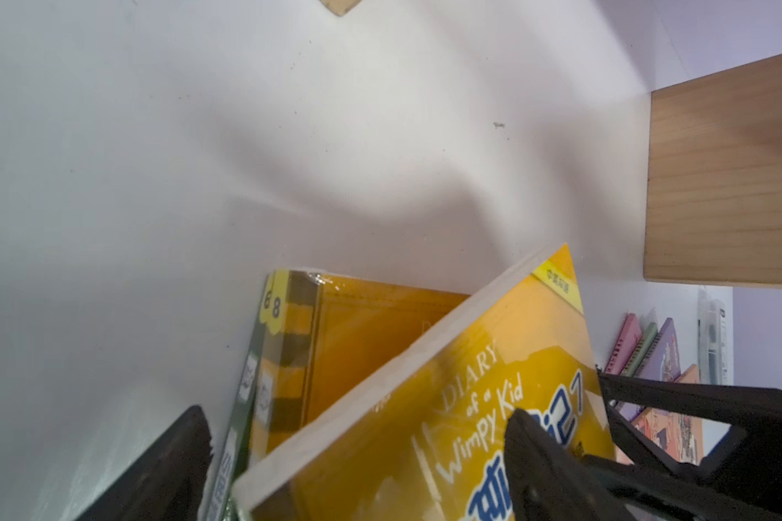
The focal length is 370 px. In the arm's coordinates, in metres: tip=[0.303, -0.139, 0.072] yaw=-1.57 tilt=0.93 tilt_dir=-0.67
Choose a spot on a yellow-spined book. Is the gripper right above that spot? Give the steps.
Yellow-spined book: at (418, 477)
Going straight down, the gripper lands at: (311, 404)
Offset right in the picture ≈ 0.015 m
Offset up in the picture ≈ -0.013 m
Picture right, in the arm's axes = (cos(yaw), sin(yaw)) = (cos(-1.57), sin(-1.57)) = (0.001, -1.000)
Picture up, in the arm's axes = (-sin(yaw), cos(yaw)) = (1.000, 0.001)
Move = offset right * picture right + offset up * picture up = 0.015 * (0.001, -1.000) + (-0.013) * (1.000, 0.001) = (-0.013, -0.015) m
Goal = tip + move = (0.303, -0.139) + (-0.013, -0.015) = (0.290, -0.154) m
Length of the move = sqrt((-0.013)^2 + (-0.015)^2) = 0.01985 m
Lined up (within 0.02 m)? 0.01985 < 0.02, so yes
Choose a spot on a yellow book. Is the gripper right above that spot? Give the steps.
Yellow book: at (341, 323)
Going straight down, the gripper lands at: (311, 404)
Offset right in the picture ≈ 0.010 m
Offset up in the picture ≈ 0.022 m
Picture right, in the arm's axes = (cos(yaw), sin(yaw)) = (cos(-1.57), sin(-1.57)) = (0.001, -1.000)
Picture up, in the arm's axes = (-sin(yaw), cos(yaw)) = (1.000, 0.001)
Move = offset right * picture right + offset up * picture up = 0.010 * (0.001, -1.000) + 0.022 * (1.000, 0.001) = (0.022, -0.010) m
Goal = tip + move = (0.303, -0.139) + (0.022, -0.010) = (0.325, -0.149) m
Length of the move = sqrt(0.022^2 + (-0.010)^2) = 0.024 m
Lined up (within 0.02 m)? 0.024 >= 0.02, so no
